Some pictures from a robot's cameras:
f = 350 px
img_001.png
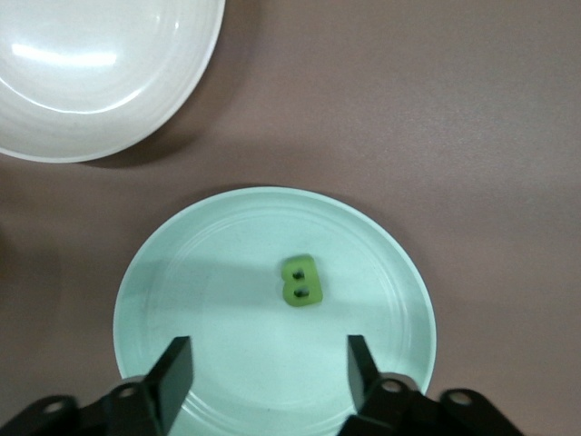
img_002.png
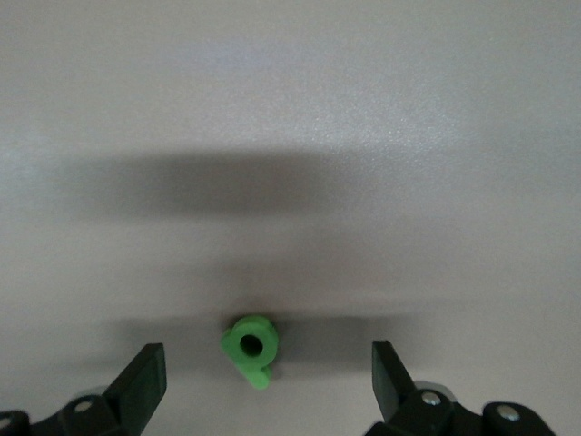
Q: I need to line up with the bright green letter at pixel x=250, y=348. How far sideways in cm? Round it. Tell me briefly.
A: 1 centimeter left, more or less.
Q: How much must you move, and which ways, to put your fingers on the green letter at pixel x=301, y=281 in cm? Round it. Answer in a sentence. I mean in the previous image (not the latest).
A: The green letter at pixel x=301, y=281 is 2 centimeters right, 1 centimeter up and 6 centimeters forward.
